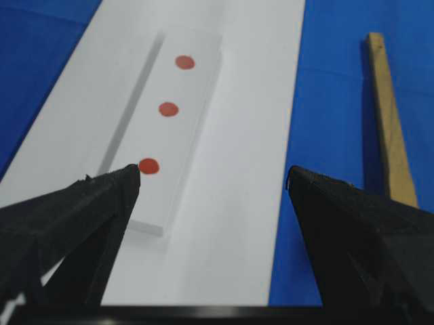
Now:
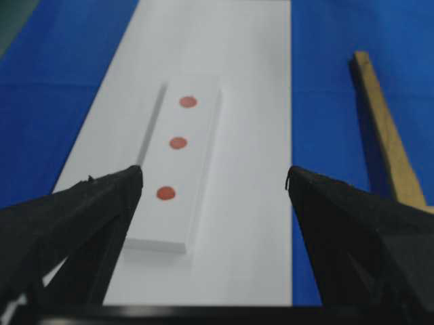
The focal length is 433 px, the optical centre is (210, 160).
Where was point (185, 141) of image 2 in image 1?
[176, 108]
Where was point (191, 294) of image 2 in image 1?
[163, 281]
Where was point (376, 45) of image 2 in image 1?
[393, 28]
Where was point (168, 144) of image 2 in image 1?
[157, 109]
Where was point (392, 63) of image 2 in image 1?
[406, 52]
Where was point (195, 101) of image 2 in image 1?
[193, 62]
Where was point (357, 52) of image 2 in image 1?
[371, 33]
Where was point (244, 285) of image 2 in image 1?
[220, 278]
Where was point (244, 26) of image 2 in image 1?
out of view
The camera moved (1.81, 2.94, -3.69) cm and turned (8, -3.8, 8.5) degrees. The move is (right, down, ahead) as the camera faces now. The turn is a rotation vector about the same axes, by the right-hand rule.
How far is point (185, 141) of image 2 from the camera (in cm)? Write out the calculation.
In image 1: (176, 108)
Lens distortion: small
Without the rotation = (176, 108) rotated by (-8, 3.8, -8.5) degrees = (202, 172)
Shift in y = 172 − 141 = 31 px
Pixels from centre = 172 − 160 = 12 px
Depth = (focal length × move down − pixels from centre × move ahead) ÷ shift = (433 × 2.94 − 12 × (-3.69)) ÷ 31 = (1273.02 − (-44.28)) ÷ 31 = 1317.3 ÷ 31 = 42.5 cm
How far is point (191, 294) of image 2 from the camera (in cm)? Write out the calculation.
In image 1: (163, 281)
Lens distortion: small
Without the rotation = (163, 281) rotated by (-8, 3.8, -8.5) degrees = (214, 352)
Shift in y = 352 − 294 = 58 px
Pixels from centre = 352 − 160 = 192 px
Depth = (focal length × move down − pixels from centre × move ahead) ÷ shift = (433 × 2.94 − 192 × (-3.69)) ÷ 58 = (1273.02 − (-708.48)) ÷ 58 = 1981.5 ÷ 58 = 34.2 cm
